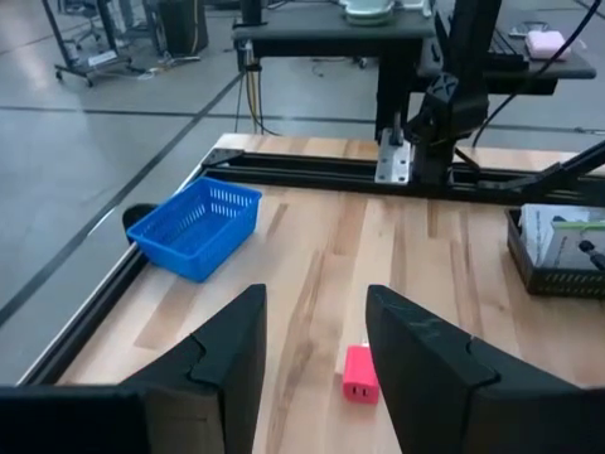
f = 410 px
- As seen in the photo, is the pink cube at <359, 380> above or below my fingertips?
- Below
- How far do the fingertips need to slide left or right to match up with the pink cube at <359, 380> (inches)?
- Right 2.3 in
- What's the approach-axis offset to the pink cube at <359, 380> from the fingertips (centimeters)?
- 19.2 cm
